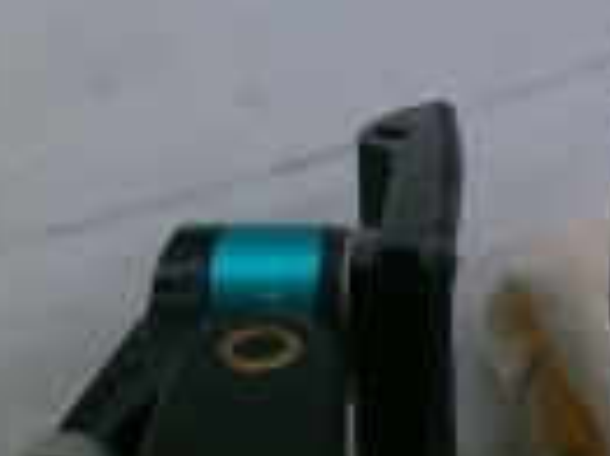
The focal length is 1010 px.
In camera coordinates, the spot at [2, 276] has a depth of 0.125 m.
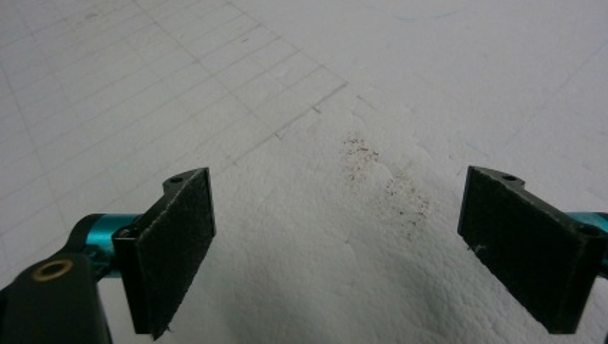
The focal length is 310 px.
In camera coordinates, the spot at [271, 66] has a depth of 0.175 m.
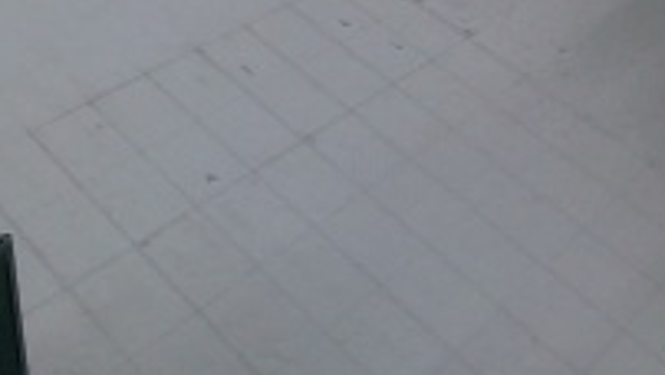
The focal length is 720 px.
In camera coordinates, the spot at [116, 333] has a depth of 0.157 m.
